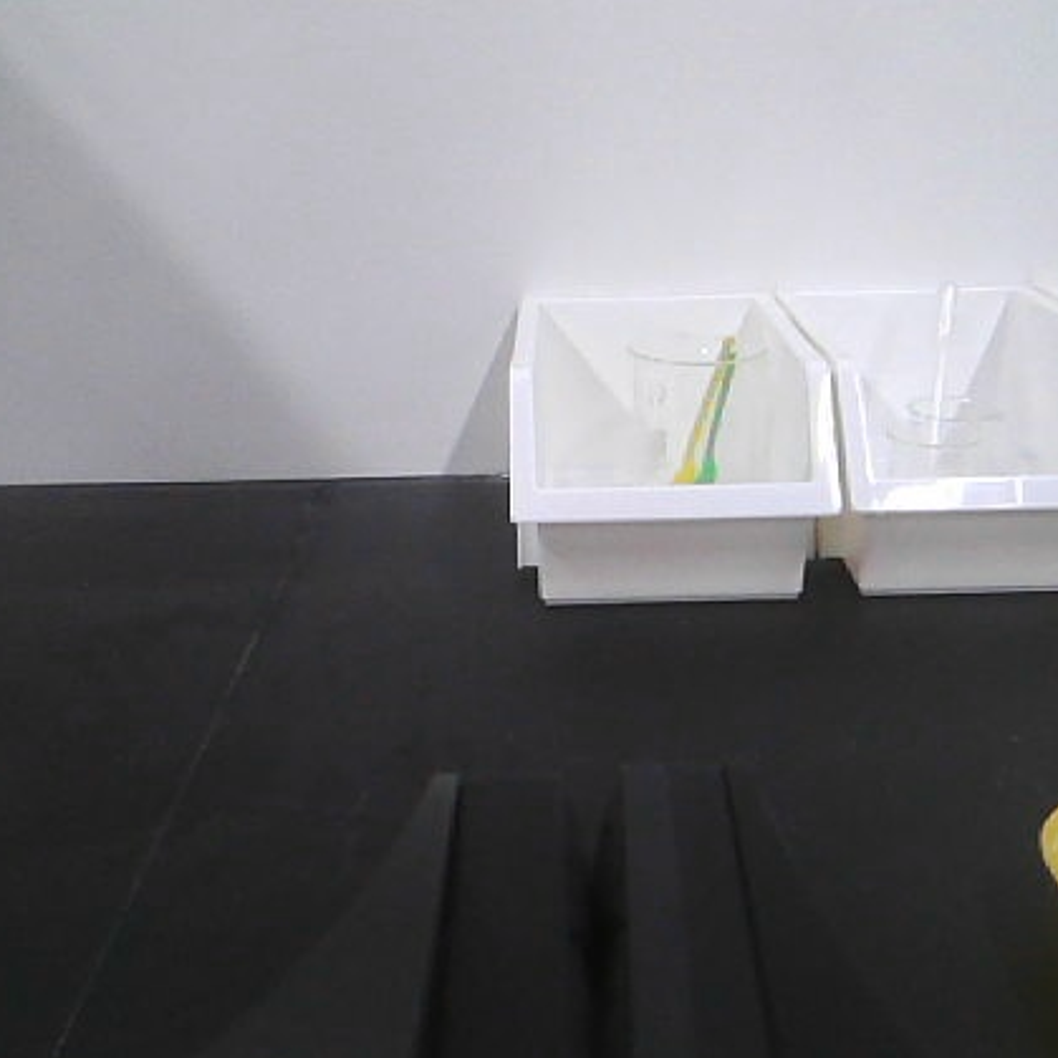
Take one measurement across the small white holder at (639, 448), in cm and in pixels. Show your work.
Real size ≈ 15.3 cm
Edge pixels: (510, 451), (833, 446)
Size in pixels = √((833 - 510)² + (451 - 446)²) = 323 px
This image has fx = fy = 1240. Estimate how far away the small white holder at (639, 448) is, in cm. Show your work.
Distance from the camera = focal length × real size / size in pixels = 1240 × 15.3 / 323 = 58.7 cm
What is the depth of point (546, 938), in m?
0.09
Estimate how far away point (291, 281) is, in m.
0.76
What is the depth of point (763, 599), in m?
0.62
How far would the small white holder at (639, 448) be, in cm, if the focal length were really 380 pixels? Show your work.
Distance from the camera = focal length × real size / size in pixels = 380 × 15.3 / 323 = 18.0 cm
